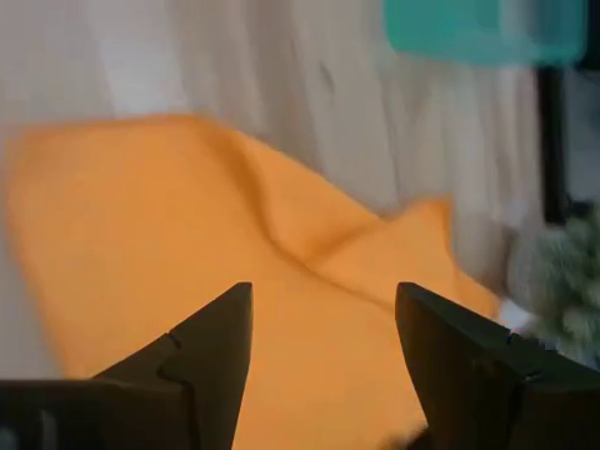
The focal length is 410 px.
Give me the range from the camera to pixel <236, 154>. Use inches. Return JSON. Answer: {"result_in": 8.9}
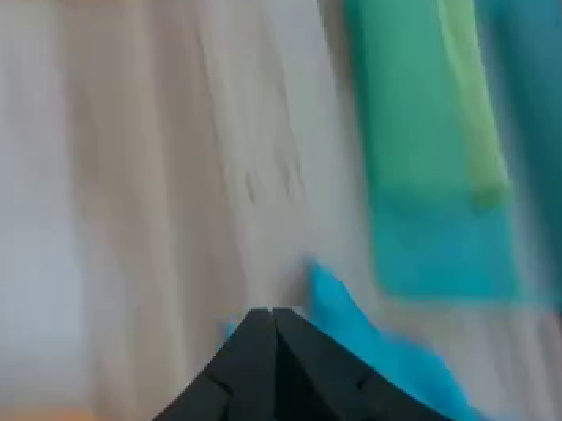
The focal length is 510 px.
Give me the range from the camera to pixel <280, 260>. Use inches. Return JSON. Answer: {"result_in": 10.4}
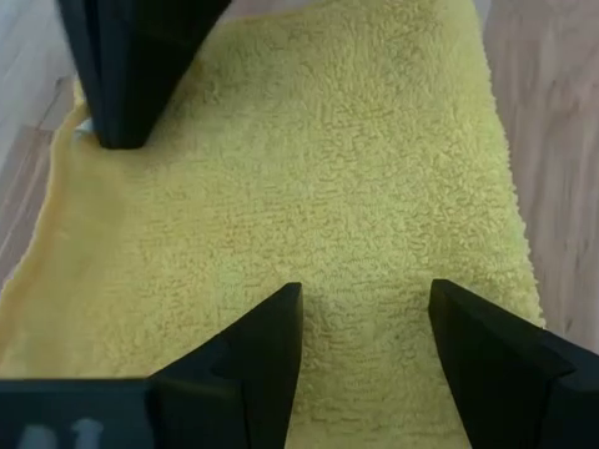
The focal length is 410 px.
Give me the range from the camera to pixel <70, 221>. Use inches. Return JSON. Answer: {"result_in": 5.4}
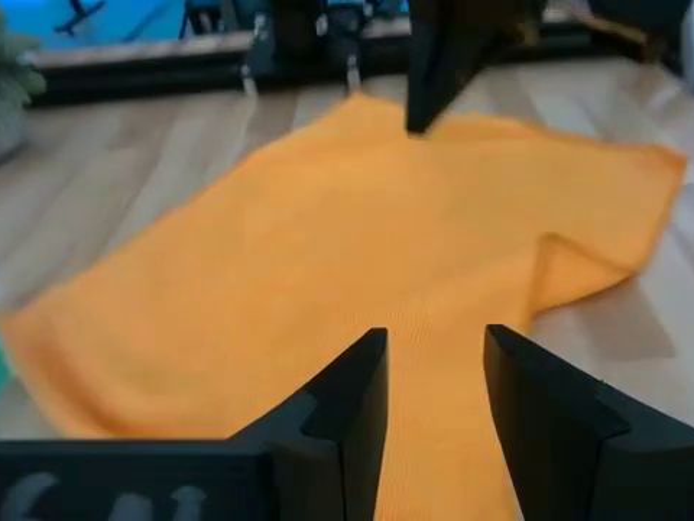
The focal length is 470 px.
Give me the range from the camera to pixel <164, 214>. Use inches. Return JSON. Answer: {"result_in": 13.8}
